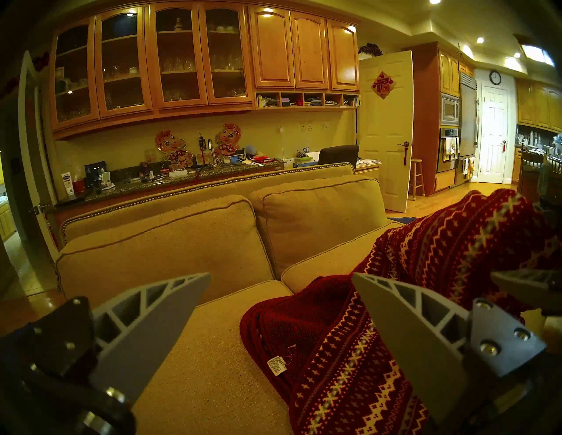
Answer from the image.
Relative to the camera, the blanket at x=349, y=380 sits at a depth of 32 centimeters.
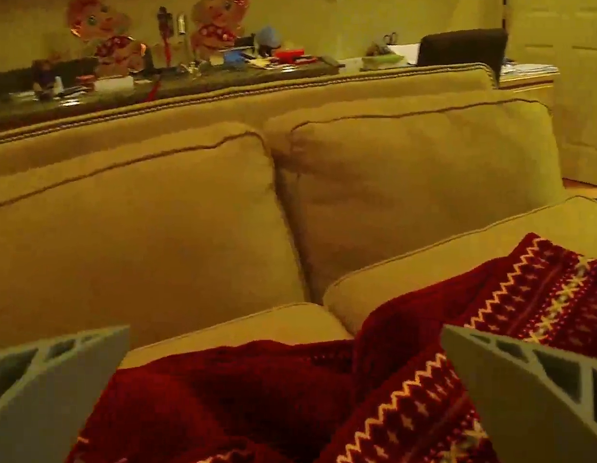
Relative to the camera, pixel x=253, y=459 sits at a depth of 35 centimeters.
